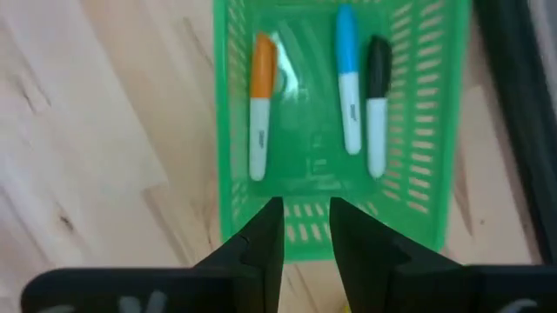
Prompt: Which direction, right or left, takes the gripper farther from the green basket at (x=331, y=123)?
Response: Left.

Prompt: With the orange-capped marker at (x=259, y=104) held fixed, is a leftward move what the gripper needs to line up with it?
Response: Yes.

